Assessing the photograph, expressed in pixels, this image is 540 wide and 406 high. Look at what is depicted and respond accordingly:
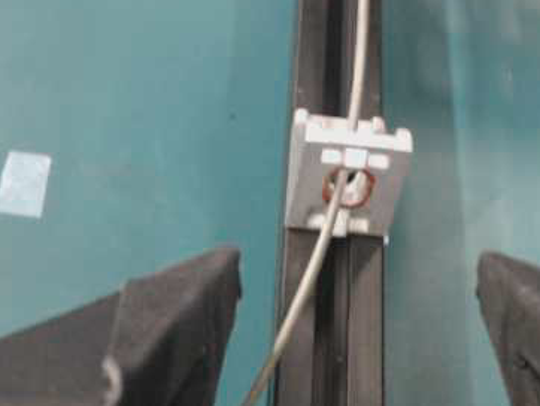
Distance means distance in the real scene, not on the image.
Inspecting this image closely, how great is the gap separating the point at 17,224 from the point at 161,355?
0.440ft

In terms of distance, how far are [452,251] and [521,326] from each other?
0.363 feet

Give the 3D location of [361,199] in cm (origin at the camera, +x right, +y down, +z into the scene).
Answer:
(1.7, -0.1, 18.0)

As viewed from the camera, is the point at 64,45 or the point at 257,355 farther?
the point at 64,45

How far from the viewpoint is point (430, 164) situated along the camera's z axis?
0.25 meters

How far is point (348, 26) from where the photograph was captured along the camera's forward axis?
0.23m

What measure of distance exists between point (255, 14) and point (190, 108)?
40mm

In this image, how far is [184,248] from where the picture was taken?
0.737 feet

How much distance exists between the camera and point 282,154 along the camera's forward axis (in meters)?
0.24

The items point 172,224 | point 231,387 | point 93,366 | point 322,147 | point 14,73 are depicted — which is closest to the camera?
point 93,366

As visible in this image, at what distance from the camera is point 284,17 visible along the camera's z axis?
273 millimetres

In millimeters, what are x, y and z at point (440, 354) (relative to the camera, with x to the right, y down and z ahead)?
(39, 34, 216)

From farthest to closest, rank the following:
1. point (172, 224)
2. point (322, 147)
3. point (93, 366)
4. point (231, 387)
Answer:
point (172, 224), point (231, 387), point (322, 147), point (93, 366)

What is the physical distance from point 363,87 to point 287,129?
1.21 inches

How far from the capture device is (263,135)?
247mm

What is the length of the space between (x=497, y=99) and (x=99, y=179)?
0.362ft

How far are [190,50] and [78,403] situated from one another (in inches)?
7.50

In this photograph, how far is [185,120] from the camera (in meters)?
0.25

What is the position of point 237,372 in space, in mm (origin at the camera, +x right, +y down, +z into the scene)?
(-7, 36, 207)

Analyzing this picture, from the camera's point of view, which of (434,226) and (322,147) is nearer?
(322,147)

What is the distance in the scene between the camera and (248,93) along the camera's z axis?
0.837 feet

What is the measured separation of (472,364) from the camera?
0.707 feet

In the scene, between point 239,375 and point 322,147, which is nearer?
point 322,147
